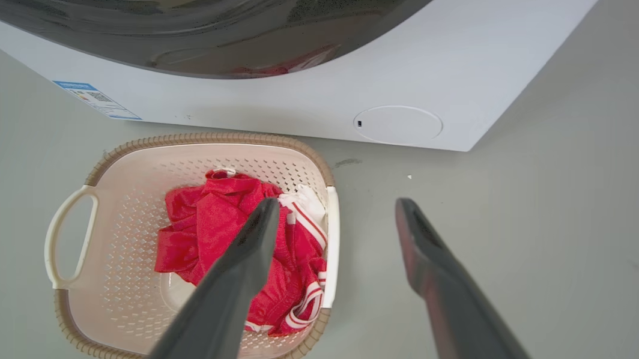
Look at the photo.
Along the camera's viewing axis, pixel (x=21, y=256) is 53.1 centimeters out.
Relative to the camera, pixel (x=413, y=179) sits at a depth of 44.8 centimeters.
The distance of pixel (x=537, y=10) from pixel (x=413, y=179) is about 27.5 centimeters.
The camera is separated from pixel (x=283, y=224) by 39.3 centimeters.
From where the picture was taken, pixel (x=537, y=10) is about 20.0 centimeters away.
